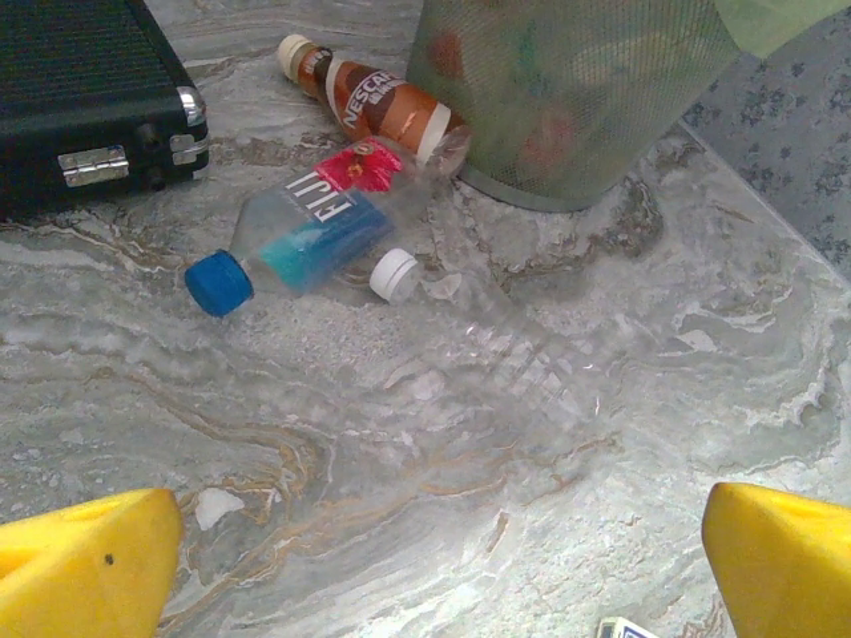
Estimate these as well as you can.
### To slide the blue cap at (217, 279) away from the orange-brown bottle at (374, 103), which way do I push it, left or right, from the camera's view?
Left.

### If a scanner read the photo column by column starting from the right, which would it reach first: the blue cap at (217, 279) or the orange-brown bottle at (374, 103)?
The orange-brown bottle.

